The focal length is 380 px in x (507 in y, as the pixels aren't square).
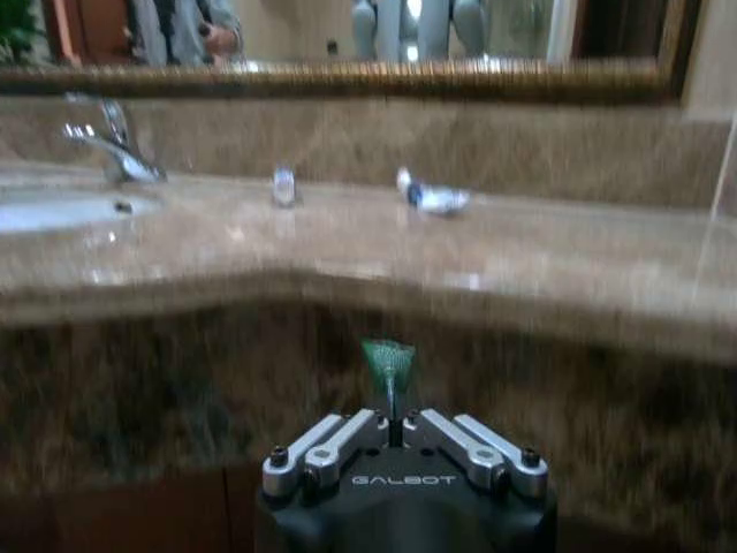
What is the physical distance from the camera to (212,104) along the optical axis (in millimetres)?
799

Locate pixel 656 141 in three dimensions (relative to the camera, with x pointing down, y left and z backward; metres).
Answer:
(-0.180, -0.477, -0.618)

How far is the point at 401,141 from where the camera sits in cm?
72.1

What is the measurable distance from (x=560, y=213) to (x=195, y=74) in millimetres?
741

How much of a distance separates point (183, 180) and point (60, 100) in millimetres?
375

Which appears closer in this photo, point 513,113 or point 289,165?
point 513,113

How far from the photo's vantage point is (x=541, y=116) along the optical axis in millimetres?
652

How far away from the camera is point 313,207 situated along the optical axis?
22.56 inches

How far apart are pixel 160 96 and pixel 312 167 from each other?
1.242ft

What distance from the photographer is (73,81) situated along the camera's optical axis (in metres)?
0.864

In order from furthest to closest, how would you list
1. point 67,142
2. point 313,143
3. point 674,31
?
point 67,142
point 313,143
point 674,31

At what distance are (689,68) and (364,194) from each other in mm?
550

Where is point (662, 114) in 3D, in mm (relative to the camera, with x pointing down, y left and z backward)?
(-210, -479, -608)

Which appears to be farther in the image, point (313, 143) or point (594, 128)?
point (313, 143)

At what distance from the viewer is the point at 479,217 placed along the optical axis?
0.554m

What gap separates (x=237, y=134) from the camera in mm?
801

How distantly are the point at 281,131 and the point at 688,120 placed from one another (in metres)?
0.722

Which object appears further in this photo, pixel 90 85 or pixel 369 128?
pixel 90 85

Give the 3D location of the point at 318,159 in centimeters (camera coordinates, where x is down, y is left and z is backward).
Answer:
(-19.3, 10.8, -76.9)

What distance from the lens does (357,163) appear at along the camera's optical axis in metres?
0.751

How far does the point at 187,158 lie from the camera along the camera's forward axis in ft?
2.770

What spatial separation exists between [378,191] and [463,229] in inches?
11.60

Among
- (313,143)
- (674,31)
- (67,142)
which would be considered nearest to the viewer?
(674,31)
